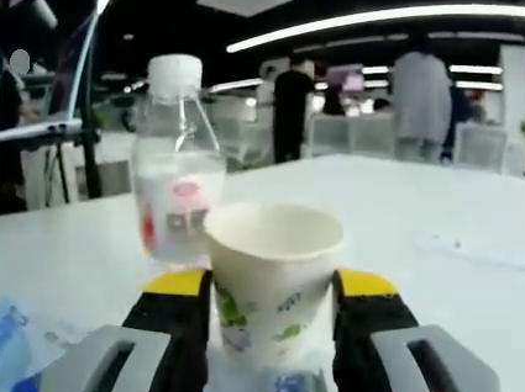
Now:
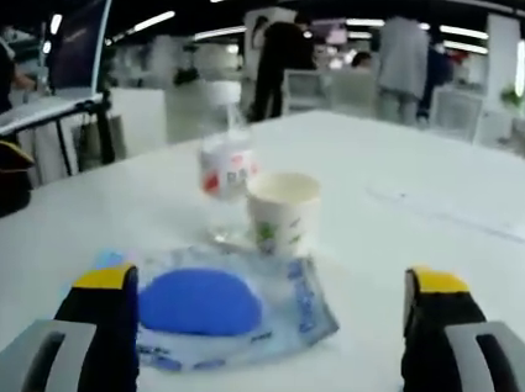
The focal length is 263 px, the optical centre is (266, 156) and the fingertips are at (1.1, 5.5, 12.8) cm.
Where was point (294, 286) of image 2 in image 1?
out of view
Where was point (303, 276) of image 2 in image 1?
out of view
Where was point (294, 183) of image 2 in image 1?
[295, 222]
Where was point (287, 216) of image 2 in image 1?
[274, 287]
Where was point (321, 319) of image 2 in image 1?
out of view
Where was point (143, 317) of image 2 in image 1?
out of view
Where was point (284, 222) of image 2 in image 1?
[268, 299]
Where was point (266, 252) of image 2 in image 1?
[234, 348]
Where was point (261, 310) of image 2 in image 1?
out of view
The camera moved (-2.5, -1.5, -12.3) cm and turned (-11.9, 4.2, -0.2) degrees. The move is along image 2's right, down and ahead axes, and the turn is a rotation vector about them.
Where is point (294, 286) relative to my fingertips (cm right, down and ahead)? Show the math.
Match in image 1: out of view, so can't triangulate
Depth ≈ 21.1 cm
Right of the camera ≈ 2.5 cm
Down from the camera ≈ 11.6 cm
Offset = (right, down, depth) - fingertips = (2.5, 11.6, 21.1) - (1.1, 5.5, 12.8) = (1.4, 6.1, 8.3) cm
Between the fingers? no
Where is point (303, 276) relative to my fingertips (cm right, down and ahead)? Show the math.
Match in image 1: out of view, so can't triangulate
Depth ≈ 22.0 cm
Right of the camera ≈ 3.3 cm
Down from the camera ≈ 11.0 cm
Offset = (right, down, depth) - fingertips = (3.3, 11.0, 22.0) - (1.1, 5.5, 12.8) = (2.2, 5.5, 9.2) cm
Between the fingers? no
